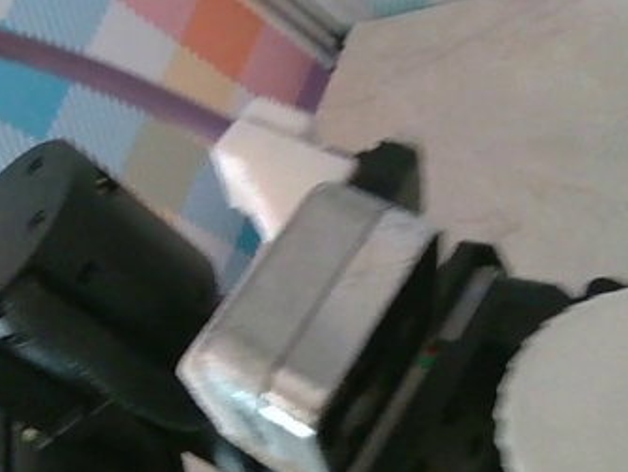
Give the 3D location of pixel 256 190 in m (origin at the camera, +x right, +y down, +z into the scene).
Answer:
(-0.012, -0.009, 0.153)

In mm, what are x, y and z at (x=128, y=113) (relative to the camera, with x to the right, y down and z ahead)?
(-202, -133, 795)

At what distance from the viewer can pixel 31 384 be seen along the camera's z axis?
19.5 centimetres

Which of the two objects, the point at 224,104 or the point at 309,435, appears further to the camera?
the point at 224,104

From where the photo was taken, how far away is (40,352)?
18.1 centimetres

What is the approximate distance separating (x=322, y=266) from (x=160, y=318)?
0.281 feet

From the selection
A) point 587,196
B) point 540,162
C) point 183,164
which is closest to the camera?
point 587,196

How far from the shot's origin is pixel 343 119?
0.822 metres

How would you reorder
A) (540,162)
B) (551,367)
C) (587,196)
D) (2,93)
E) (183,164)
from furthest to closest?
(183,164), (2,93), (540,162), (587,196), (551,367)

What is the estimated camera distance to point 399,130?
742mm

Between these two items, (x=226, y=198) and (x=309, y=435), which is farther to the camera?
(x=226, y=198)

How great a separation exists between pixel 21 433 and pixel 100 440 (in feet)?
0.115

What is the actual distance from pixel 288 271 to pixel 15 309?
8.1cm

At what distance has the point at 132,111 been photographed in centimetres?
79.7

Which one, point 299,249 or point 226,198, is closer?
point 299,249

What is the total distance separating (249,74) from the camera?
34.96 inches

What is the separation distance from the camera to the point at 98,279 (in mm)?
180

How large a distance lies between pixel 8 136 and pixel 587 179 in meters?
0.530

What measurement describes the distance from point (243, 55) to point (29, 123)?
27.3cm

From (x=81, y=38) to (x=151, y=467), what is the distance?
62.5cm

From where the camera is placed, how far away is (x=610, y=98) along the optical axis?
1.904ft

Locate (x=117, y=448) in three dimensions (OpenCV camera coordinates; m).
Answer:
(-0.061, 0.066, 0.224)

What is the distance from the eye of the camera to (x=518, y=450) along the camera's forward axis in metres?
0.106
